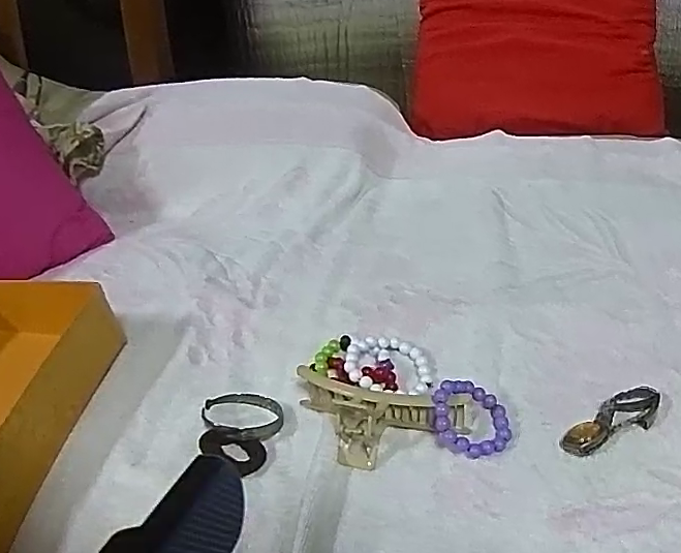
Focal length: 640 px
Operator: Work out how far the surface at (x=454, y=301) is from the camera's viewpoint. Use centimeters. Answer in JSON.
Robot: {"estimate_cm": 52}
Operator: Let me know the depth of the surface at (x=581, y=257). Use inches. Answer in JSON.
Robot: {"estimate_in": 22}
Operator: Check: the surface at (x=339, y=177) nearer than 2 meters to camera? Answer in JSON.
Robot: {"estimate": true}
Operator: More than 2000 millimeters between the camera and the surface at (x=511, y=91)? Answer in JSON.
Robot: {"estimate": false}
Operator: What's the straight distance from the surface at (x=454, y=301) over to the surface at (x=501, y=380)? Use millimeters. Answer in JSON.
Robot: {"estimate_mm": 98}
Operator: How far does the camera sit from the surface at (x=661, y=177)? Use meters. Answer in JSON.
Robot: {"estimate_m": 0.68}
